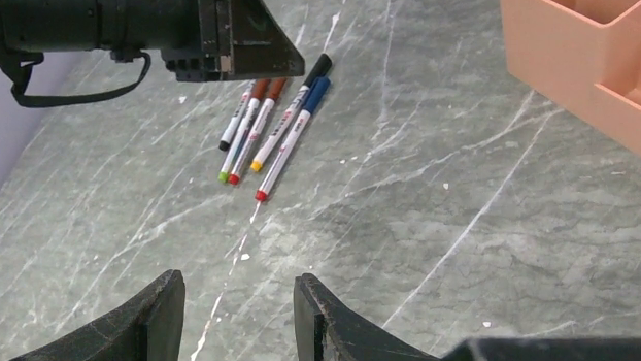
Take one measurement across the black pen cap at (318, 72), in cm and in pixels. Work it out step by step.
Physical size ≈ 3.7 cm
Edge pixels: (310, 86), (329, 56)
Size in pixels = √((329 - 310)² + (86 - 56)²) = 36 px
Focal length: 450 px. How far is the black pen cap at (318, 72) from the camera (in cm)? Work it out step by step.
Distance from the camera = focal length × physical size / size in pixels = 450 × 3.7 / 36 = 46.2 cm
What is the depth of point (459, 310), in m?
0.30
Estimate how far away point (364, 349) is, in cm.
8.1
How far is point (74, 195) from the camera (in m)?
0.59
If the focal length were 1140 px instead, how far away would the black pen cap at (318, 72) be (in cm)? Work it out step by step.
Distance from the camera = focal length × physical size / size in pixels = 1140 × 3.7 / 36 = 117.2 cm
